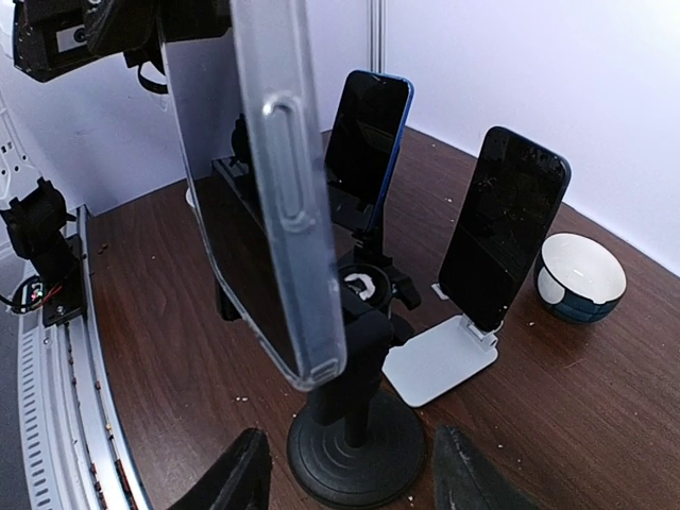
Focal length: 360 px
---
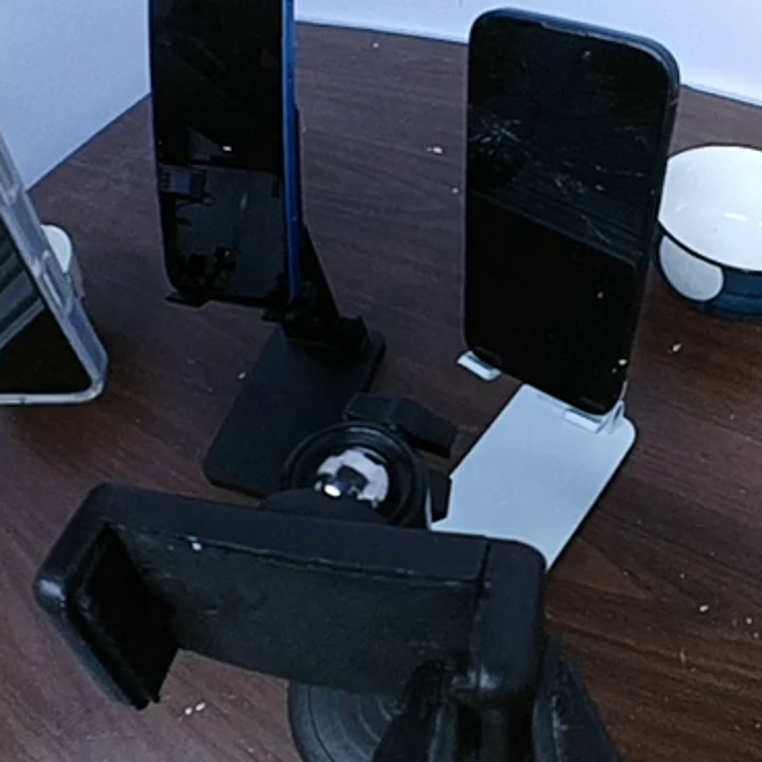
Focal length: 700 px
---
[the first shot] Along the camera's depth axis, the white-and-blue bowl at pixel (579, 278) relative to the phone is farther.
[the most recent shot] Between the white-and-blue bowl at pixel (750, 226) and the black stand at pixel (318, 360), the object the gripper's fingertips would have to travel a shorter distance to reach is the black stand.
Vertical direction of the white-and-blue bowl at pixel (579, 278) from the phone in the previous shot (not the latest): down
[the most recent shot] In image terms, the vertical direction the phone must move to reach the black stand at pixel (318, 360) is down.
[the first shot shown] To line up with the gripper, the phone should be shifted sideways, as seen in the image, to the left.
